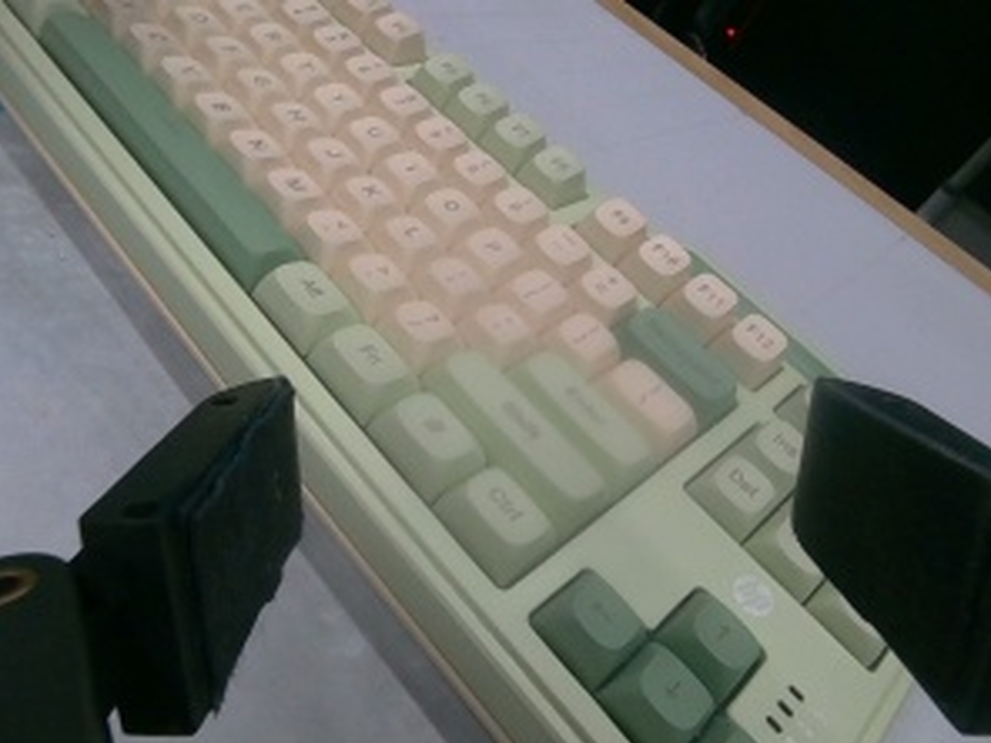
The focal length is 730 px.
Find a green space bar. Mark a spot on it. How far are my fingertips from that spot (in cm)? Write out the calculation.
Where the fingertips would meet: at (548, 444), depth: about 11.2 cm
Green space bar: at (229, 215), depth: about 18.3 cm
Ahead = object depth - fingertip depth = 18.3 - 11.2 = 7.1 cm
Right of the fingertips: about -7.5 cm
Down from the fingertips: about -5.3 cm
Straight-line distance = sqrt(ahead^2 + right^2 + down^2) = sqrt(7.1^2 + (-7.5)^2 + (-5.3)^2) = 11.6 cm
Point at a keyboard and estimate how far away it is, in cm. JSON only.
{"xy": [379, 245], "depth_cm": 19.7}
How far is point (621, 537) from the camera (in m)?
0.16
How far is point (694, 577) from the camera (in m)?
0.16
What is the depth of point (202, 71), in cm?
21.7
